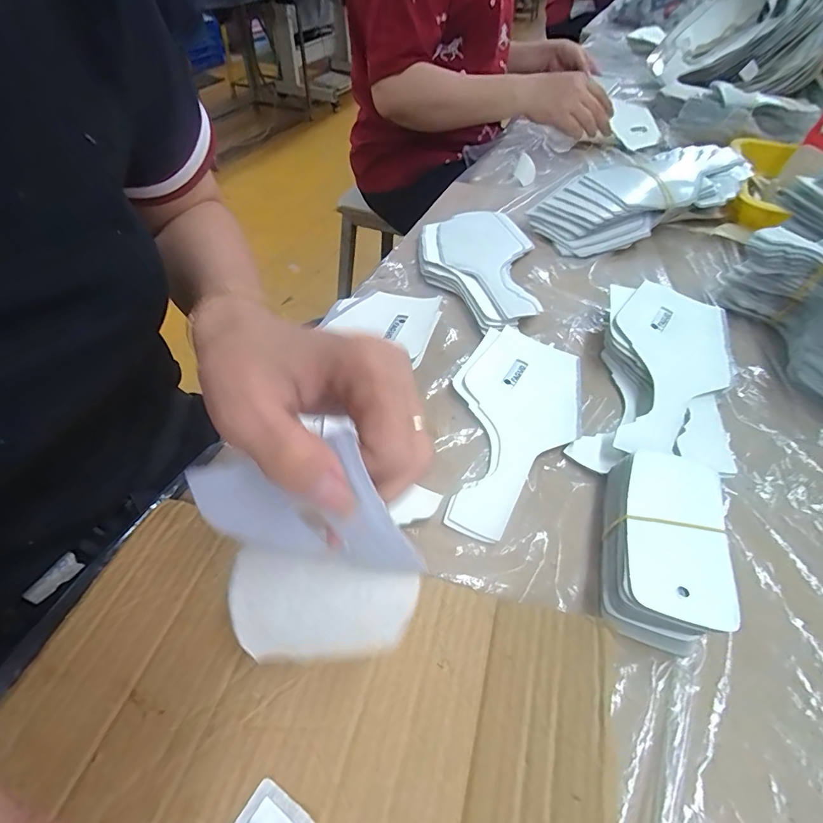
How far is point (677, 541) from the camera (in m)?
0.251
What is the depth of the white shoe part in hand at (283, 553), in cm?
19.2
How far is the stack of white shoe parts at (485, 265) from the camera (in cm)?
48.0
